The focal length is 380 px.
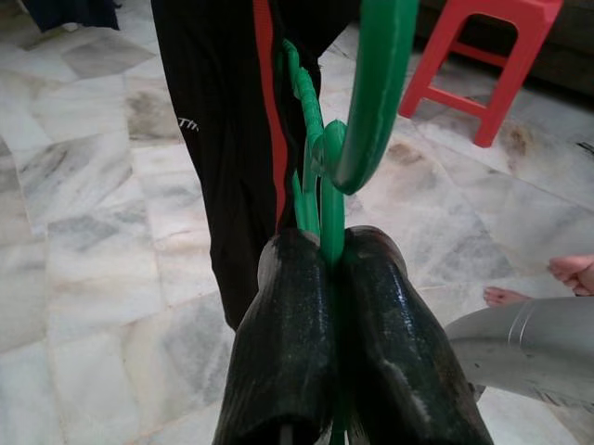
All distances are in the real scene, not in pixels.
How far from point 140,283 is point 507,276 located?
97.4cm

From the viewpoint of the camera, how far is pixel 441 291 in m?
0.989

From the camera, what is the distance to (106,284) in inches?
36.54

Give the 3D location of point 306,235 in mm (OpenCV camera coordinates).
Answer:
(0, 3, 79)

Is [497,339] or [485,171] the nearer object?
[497,339]

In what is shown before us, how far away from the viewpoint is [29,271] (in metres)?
0.937

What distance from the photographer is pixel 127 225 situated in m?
1.022

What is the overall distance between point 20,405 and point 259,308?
1005mm

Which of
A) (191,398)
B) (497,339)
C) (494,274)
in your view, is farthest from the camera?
(494,274)

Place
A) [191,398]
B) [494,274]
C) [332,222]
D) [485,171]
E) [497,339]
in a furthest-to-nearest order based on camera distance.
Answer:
[485,171] > [494,274] > [191,398] > [497,339] > [332,222]

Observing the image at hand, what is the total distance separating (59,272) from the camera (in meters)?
0.939

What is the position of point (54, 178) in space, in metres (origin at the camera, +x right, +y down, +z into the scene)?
(-0.752, -0.127, 1.100)

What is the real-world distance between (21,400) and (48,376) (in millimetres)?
61

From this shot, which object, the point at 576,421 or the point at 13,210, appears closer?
the point at 576,421

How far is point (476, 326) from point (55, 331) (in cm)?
91.3

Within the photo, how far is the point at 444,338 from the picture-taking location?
2.43 inches

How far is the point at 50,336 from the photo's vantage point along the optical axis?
856mm

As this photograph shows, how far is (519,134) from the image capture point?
1331 millimetres

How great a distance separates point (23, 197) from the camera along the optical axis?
1059 mm

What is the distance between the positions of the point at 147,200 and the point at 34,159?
407mm

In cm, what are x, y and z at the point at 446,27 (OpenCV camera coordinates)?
(39.7, -54.5, 104.3)

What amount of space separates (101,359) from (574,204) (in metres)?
1.395
